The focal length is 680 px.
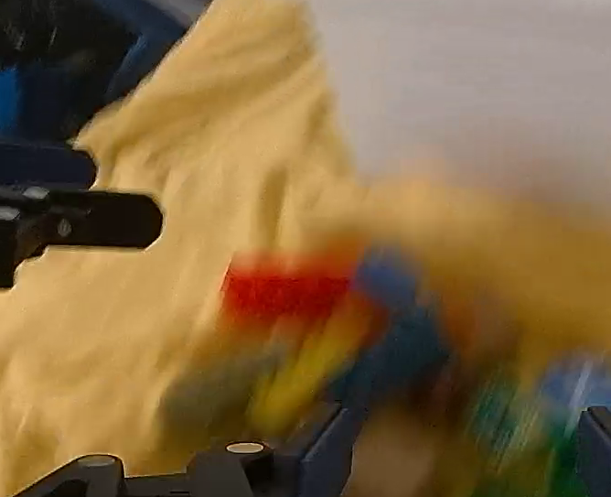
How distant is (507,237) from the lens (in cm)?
32.4

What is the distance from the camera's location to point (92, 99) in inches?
37.92

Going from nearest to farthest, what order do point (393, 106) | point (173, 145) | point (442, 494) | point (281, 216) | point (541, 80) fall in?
point (442, 494) → point (541, 80) → point (393, 106) → point (281, 216) → point (173, 145)

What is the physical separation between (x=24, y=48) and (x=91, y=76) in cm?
18.6

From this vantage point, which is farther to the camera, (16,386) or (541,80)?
(16,386)

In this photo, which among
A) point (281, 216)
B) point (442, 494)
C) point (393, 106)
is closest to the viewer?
point (442, 494)

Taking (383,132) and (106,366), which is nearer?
(106,366)

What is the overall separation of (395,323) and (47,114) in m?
0.63

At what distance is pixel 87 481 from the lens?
0.09 m

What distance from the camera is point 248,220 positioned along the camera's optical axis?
37.9 centimetres

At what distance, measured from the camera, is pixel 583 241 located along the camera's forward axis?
1.018 ft

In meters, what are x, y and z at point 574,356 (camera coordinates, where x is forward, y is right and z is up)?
(0.261, 0.109, -0.045)

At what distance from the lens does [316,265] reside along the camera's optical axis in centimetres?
31.2

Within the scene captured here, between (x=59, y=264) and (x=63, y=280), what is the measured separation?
0.02m

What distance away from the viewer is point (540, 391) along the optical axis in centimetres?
24.3

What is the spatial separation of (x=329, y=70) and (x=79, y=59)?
0.78m

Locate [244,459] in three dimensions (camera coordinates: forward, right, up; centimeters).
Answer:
(9.5, -1.0, -3.0)

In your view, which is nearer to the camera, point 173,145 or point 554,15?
point 554,15

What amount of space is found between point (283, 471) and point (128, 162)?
1.274 ft

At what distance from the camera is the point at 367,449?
0.23m

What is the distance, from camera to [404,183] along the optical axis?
0.37m

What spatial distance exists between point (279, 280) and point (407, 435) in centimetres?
10.6

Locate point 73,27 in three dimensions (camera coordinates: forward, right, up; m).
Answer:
(1.030, -0.392, 0.351)
